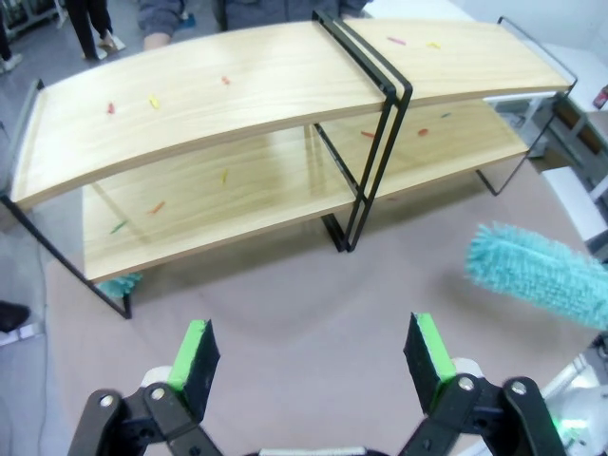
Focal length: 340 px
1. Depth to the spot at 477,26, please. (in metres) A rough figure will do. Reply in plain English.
In this image, the depth of the spot at 477,26 is roughly 0.49 m.
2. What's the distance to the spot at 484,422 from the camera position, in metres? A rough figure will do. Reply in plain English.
In this image, the depth of the spot at 484,422 is roughly 0.08 m.
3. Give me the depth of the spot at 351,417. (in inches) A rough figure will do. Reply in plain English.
Seen from the camera, the spot at 351,417 lies at a depth of 19 in.
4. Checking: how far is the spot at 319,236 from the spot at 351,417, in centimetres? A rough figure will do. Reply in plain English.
The spot at 319,236 and the spot at 351,417 sit about 33 cm from each other.
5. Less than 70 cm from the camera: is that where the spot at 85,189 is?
yes
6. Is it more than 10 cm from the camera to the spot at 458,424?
no
